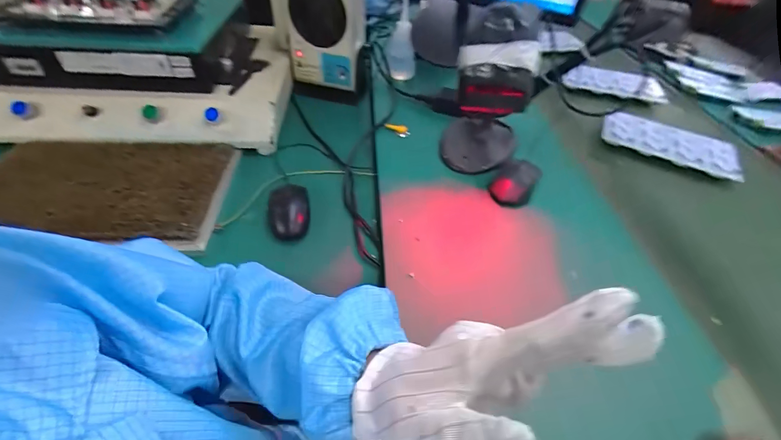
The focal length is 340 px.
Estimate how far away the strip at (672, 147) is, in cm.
65.0
